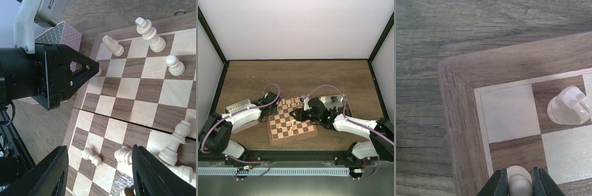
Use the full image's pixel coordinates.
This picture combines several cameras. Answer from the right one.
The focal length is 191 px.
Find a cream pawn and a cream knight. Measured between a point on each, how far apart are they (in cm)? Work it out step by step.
Cream pawn: pixel (520, 189), depth ≈ 8.6 cm
Cream knight: pixel (569, 105), depth ≈ 7.5 cm
Difference in the image plane ≈ 4.2 cm
Depth difference = 8.6 - 7.5 = 1.1 cm
Total distance = sqrt(difference in the image plane^2 + depth difference^2) = sqrt(4.2^2 + 1.1^2) = 4.3 cm
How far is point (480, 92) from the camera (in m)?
0.11
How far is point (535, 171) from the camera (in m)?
0.09
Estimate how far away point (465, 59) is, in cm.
11.3
